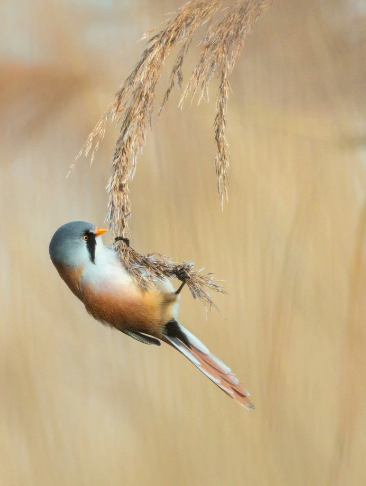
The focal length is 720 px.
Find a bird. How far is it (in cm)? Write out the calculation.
Pixel: (132, 301)
Endpoints: (53, 236), (252, 405)
Apparent size = √((252 - 53)² + (405 - 236)²) = 261 px
Physical size ≈ 13.8 cm
Depth = focal length · physical size / apparent size = 720 · 13.8 / 261 = 38.1 cm
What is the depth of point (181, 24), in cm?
41.9
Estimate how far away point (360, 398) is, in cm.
53.5
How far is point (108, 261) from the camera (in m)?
0.374
